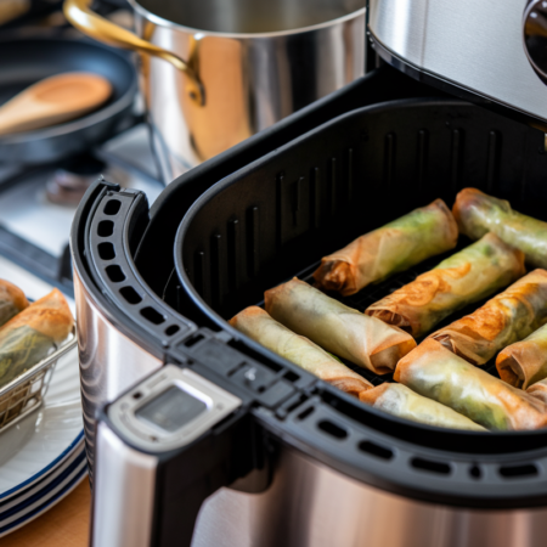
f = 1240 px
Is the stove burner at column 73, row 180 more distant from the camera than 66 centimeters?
yes

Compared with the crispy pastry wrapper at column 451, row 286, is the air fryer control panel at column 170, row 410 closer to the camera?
yes

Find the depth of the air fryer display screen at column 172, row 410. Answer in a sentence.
From the viewpoint of this photo, the air fryer display screen at column 172, row 410 is 52.8 centimeters away.

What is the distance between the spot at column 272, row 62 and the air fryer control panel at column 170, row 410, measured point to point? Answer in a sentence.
Measured in 3D, the distance from the spot at column 272, row 62 to the air fryer control panel at column 170, row 410 is 41.4 centimeters.

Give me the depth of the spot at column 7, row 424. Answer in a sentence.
Measured from the camera, the spot at column 7, row 424 is 76.4 centimeters away.

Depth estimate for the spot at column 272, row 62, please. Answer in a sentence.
The distance between the camera and the spot at column 272, row 62 comes out to 88.4 centimeters.

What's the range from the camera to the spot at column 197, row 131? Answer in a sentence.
The camera sees the spot at column 197, row 131 at a depth of 93.8 centimeters.

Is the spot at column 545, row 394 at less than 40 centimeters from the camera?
no

